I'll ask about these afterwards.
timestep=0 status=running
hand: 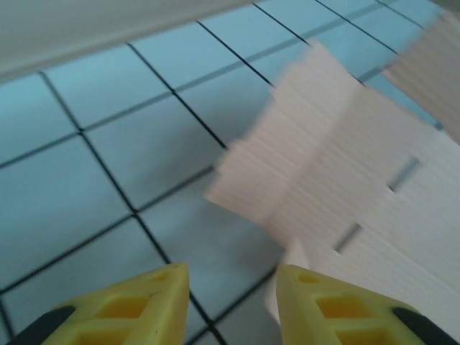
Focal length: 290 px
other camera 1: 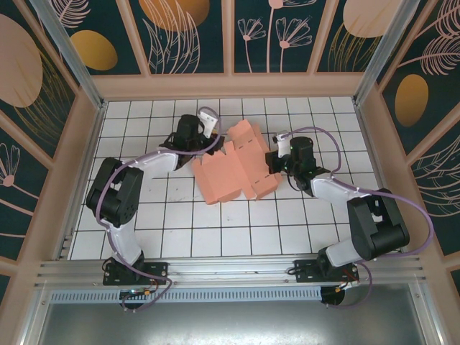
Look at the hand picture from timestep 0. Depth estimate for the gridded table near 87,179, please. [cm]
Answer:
23.5
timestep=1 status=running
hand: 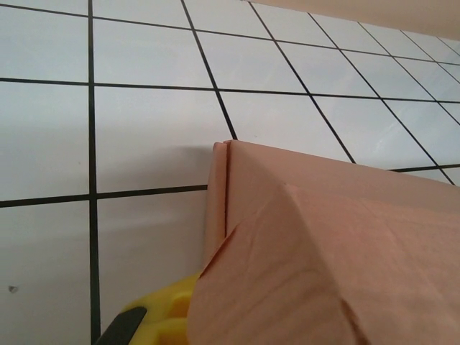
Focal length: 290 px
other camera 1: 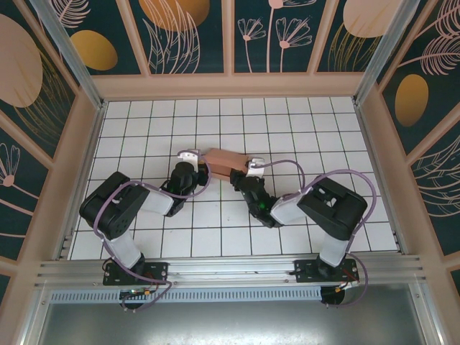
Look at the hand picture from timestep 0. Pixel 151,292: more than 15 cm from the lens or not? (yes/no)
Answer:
No.
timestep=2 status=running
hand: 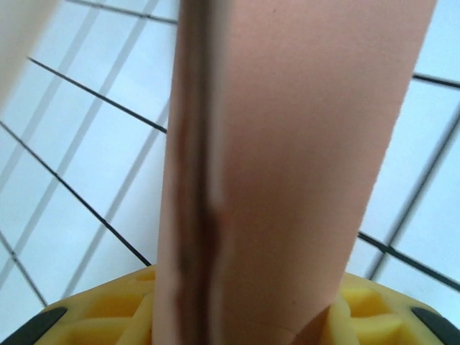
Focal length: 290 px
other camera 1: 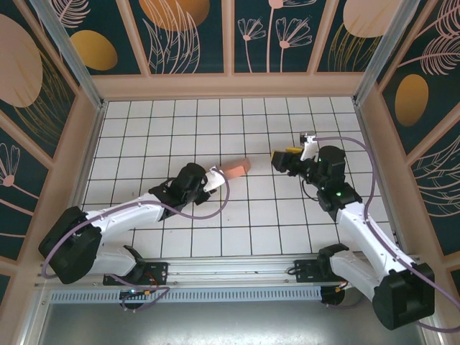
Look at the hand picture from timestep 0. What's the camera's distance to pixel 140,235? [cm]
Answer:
21.5
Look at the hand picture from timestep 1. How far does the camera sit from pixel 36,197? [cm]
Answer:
14.9
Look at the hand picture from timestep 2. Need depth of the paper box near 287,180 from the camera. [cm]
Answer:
5.4
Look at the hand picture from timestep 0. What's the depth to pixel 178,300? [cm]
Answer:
7.6
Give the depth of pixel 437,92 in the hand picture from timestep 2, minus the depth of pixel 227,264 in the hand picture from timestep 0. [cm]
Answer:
-5.0
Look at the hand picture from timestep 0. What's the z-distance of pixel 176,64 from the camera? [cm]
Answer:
32.5
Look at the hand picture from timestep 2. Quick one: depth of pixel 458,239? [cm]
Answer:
14.1
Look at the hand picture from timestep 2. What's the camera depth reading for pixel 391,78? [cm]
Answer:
4.9
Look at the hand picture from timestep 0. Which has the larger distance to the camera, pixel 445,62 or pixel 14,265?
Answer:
pixel 14,265
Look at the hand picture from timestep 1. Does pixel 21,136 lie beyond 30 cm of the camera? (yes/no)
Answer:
No.
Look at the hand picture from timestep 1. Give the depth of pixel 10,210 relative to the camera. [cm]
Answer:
14.2
